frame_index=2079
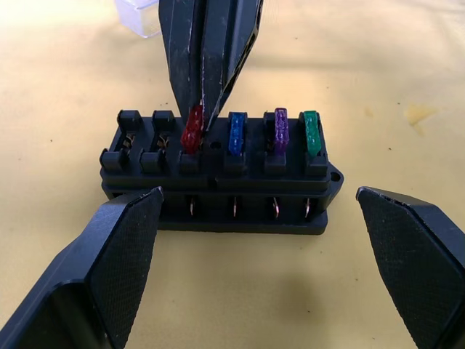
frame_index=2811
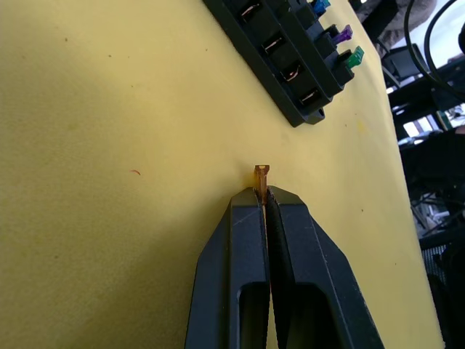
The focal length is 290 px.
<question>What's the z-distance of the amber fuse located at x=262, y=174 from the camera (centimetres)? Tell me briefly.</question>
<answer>It's 11 centimetres away.</answer>
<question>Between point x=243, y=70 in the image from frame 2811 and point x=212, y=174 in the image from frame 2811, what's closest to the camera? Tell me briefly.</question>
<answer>Point x=212, y=174 in the image from frame 2811 is in front.</answer>
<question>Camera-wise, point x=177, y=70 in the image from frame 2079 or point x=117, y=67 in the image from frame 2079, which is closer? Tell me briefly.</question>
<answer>That's point x=177, y=70 in the image from frame 2079.</answer>
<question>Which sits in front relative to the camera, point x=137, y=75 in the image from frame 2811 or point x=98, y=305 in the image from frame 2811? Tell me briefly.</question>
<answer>point x=98, y=305 in the image from frame 2811</answer>
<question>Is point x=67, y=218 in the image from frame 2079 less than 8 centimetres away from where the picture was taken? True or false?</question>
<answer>false</answer>
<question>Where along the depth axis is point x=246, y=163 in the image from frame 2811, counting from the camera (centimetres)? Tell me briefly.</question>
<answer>Depth: 11 centimetres.</answer>
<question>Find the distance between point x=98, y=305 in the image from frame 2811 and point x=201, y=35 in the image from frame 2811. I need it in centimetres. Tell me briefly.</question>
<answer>That's roughly 11 centimetres.</answer>
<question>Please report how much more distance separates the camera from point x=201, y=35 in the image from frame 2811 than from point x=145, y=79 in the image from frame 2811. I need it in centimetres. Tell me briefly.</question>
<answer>Point x=201, y=35 in the image from frame 2811 sits 3 centimetres further back.</answer>
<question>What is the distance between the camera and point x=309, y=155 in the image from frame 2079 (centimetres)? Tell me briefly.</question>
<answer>11 centimetres from the camera.</answer>
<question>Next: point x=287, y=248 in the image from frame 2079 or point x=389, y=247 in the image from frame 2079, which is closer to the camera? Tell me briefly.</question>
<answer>That's point x=389, y=247 in the image from frame 2079.</answer>
